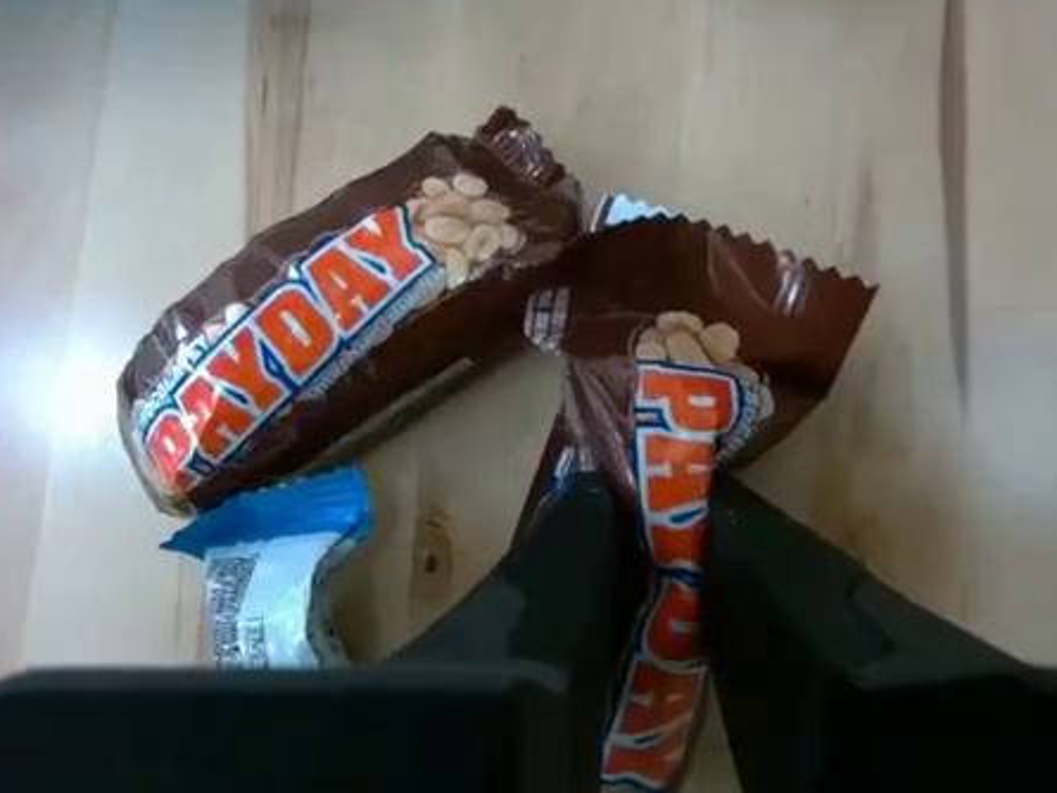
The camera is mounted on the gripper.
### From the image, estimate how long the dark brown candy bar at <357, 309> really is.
8 cm

